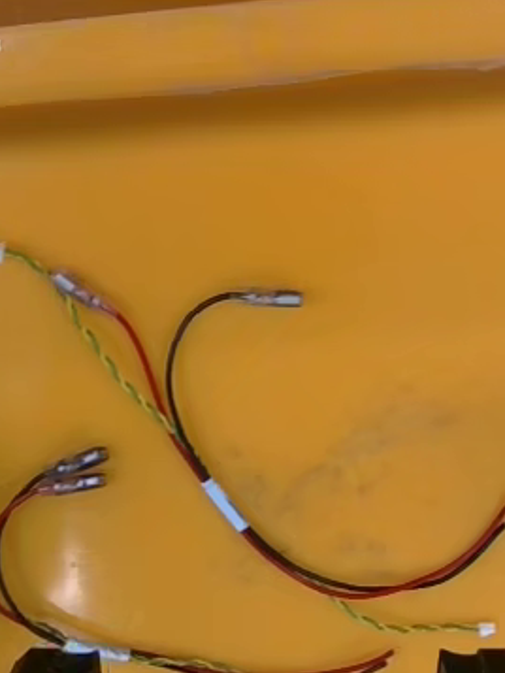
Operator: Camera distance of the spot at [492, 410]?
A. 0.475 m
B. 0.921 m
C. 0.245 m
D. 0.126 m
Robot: C
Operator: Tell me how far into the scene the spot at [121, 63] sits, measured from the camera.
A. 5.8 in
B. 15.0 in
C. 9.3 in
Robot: A
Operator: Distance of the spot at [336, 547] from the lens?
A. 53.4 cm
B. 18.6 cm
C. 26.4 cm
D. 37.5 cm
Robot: C
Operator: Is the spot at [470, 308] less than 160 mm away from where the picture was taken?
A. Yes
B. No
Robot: B
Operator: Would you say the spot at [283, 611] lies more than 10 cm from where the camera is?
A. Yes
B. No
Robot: A
